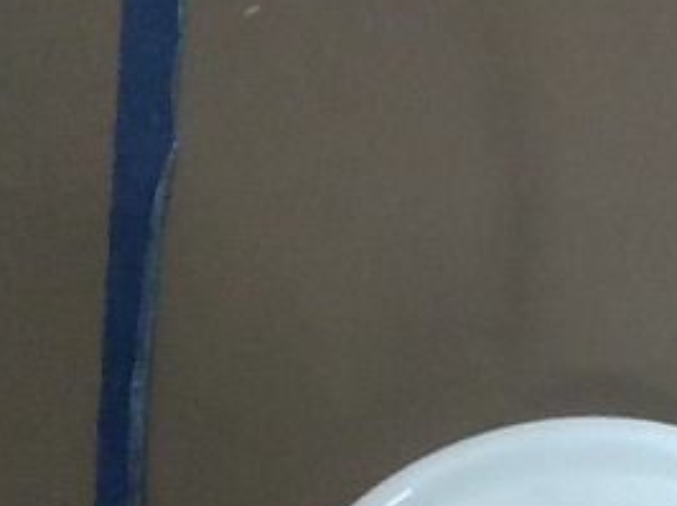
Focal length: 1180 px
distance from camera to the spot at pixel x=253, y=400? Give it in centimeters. 18.6
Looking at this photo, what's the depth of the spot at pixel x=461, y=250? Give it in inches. 7.2
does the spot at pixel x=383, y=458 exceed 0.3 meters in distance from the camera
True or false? false
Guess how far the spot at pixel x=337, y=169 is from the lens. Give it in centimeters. 18.5
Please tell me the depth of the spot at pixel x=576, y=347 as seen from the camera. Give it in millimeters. 178
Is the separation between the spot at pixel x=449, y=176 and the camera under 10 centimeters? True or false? false
